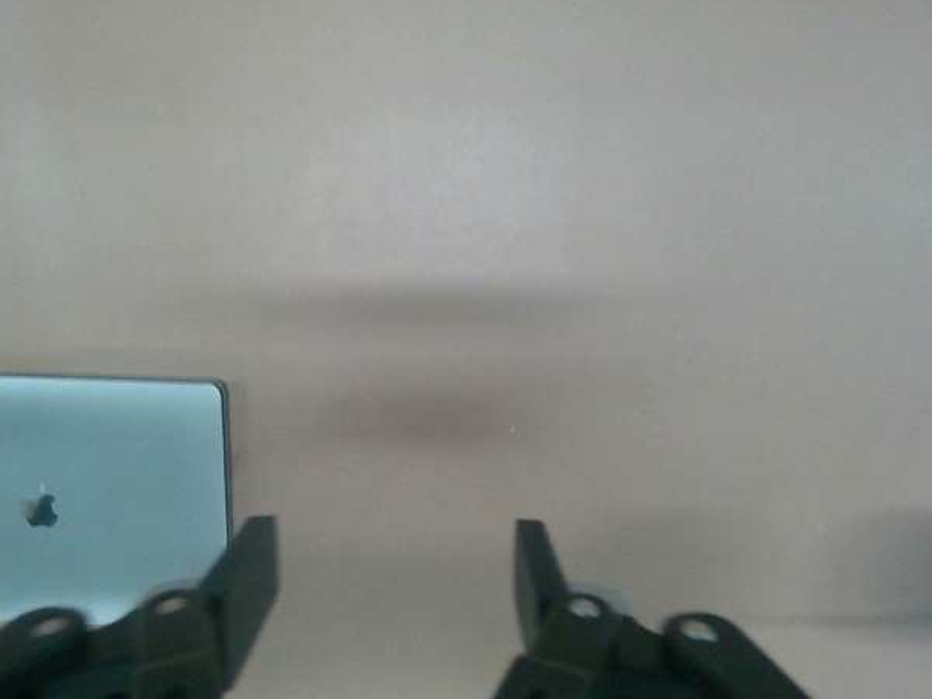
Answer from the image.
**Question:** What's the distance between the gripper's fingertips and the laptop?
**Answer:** about 43.0 centimetres

